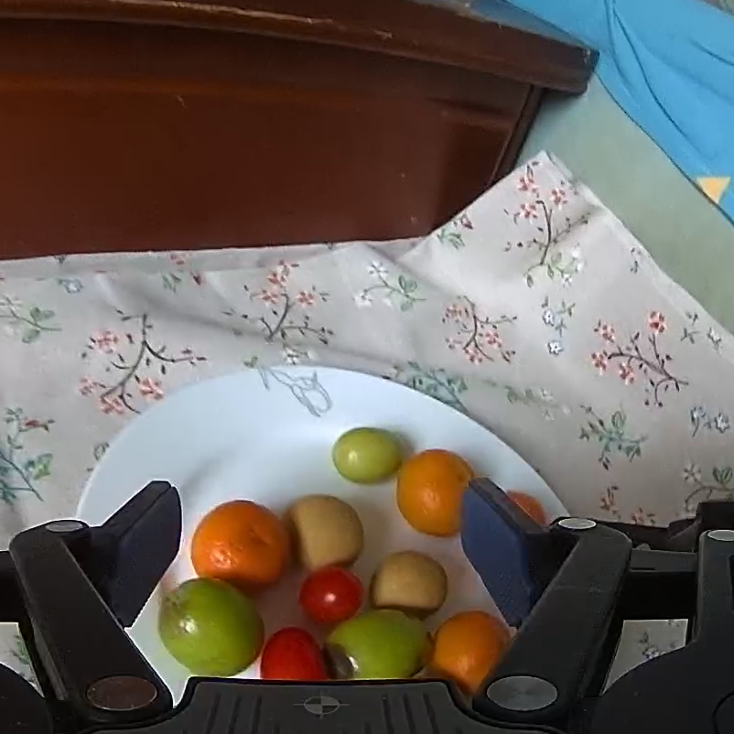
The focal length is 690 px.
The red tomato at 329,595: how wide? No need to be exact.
approx. 21 mm
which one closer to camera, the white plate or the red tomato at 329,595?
the red tomato
